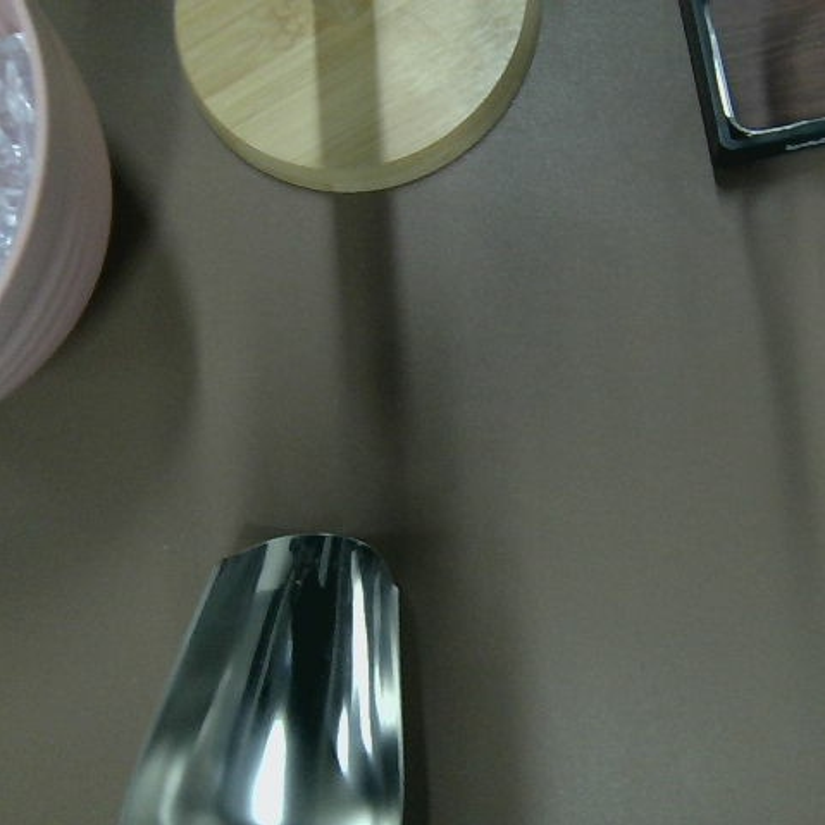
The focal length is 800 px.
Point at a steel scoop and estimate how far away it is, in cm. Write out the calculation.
Position in the image: (274, 636)
Edges: (171, 681), (398, 681)
Size in pixels = 398 - 171 = 227 px
True size ≈ 8.3 cm
Distance = focal length × true size / size in pixels = 800 × 8.3 / 227 = 29.3 cm
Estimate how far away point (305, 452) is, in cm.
31.8
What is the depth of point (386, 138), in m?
0.32
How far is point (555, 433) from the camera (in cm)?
31.1
